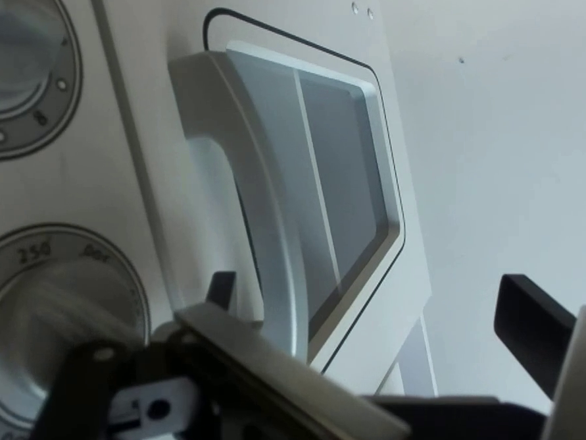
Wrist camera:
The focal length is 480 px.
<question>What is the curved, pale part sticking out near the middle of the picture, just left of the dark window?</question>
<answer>Handle</answer>
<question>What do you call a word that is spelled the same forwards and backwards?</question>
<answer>A palindrome</answer>
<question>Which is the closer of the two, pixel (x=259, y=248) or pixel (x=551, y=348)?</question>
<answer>pixel (x=551, y=348)</answer>
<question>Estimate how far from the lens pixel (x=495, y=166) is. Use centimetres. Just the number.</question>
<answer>43.8</answer>
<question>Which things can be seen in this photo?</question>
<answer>A white appliance with a windowed door, a handle and two round knobs, a plain pale wall, and parts of a dark gripper.</answer>
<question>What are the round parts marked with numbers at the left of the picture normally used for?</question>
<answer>They are turned to adjust the appliance's settings, such as its temperature.</answer>
